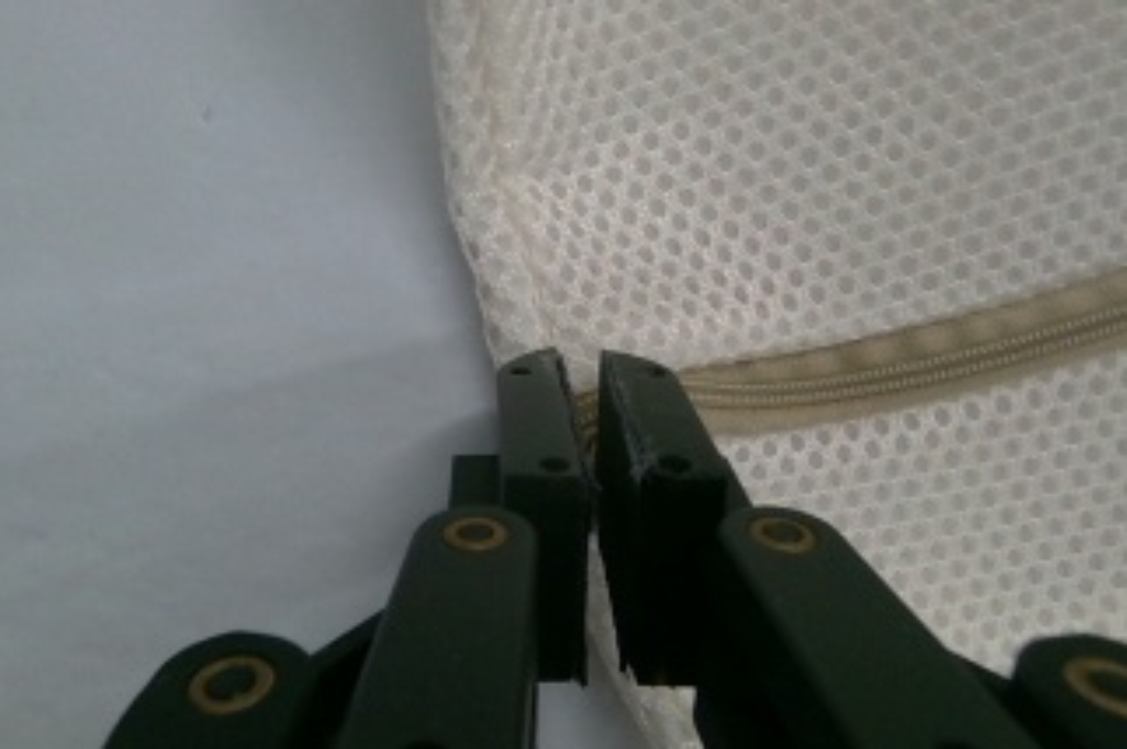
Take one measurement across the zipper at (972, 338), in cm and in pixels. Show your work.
True size ≈ 1.5 cm
Endpoints: (966, 313), (984, 384)
Apparent size = √((984 − 966)² + (384 − 313)²) = 73 px
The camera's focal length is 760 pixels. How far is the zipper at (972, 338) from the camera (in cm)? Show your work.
Distance from the camera = focal length × true size ÷ apparent size = 760 × 1.5 ÷ 73 = 15.6 cm
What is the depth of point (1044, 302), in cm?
16.0
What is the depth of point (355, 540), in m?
0.129
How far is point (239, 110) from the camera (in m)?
0.133
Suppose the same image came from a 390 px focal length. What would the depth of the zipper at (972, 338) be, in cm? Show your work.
Distance from the camera = focal length × true size ÷ apparent size = 390 × 1.5 ÷ 73 = 8.0 cm
